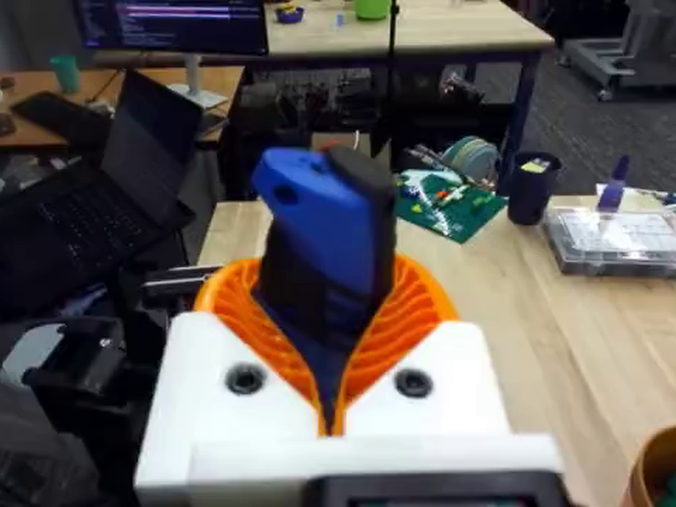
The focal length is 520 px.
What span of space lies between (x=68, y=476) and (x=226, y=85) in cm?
125.2

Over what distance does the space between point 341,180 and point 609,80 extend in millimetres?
4097

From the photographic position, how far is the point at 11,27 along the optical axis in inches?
115.54

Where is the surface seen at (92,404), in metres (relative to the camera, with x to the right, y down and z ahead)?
(-0.172, 0.106, 0.353)

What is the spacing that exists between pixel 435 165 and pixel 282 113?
6.421 feet

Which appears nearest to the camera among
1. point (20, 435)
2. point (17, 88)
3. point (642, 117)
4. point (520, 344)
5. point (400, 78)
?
point (20, 435)

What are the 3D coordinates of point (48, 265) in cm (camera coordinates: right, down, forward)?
(-45.0, 1.9, 78.0)

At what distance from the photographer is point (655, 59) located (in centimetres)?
381.7

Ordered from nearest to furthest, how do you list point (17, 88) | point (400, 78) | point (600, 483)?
point (600, 483), point (17, 88), point (400, 78)

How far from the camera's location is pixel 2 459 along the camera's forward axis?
4.656ft

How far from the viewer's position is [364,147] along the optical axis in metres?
1.263

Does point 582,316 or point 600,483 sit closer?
point 600,483

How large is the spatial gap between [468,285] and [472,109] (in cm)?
177.3

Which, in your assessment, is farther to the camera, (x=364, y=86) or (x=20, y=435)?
(x=364, y=86)

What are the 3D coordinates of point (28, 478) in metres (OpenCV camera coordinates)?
(-0.843, 0.614, 1.371)

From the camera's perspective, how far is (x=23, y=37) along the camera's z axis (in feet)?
9.889

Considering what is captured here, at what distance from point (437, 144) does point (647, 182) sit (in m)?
1.219

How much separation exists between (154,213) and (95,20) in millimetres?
946

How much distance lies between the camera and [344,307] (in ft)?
0.543

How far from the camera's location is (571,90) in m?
3.827

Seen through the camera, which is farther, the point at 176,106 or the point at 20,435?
the point at 176,106

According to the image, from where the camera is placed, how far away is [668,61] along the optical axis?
150.22 inches

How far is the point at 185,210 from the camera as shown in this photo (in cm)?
83.1
